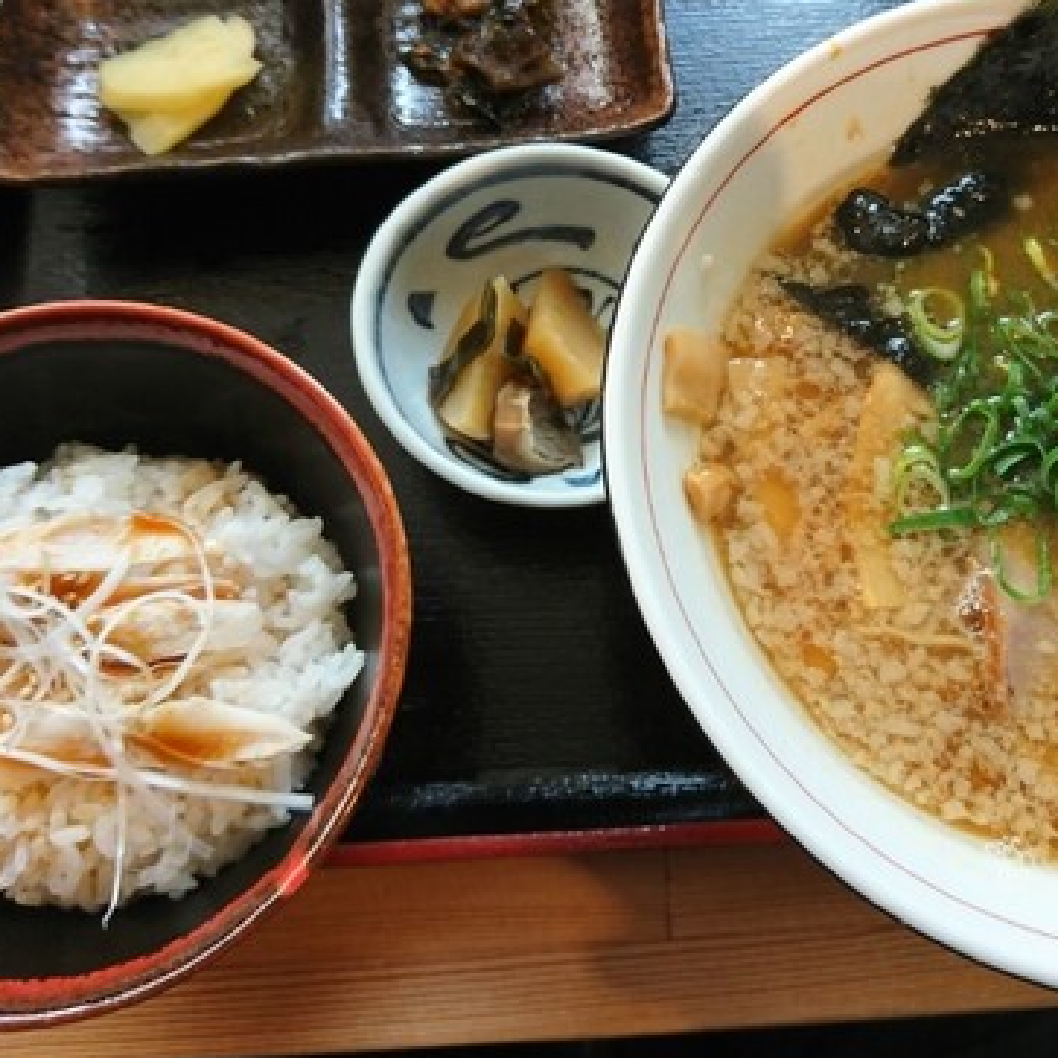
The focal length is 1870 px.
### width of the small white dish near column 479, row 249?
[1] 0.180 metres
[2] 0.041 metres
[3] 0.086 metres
3

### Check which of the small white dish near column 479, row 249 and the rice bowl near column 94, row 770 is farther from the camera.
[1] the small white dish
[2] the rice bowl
1

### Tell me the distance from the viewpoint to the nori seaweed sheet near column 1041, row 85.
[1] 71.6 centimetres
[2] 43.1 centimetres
2

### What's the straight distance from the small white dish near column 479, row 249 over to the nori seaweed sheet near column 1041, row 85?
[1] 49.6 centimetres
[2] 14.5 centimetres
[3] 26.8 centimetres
2

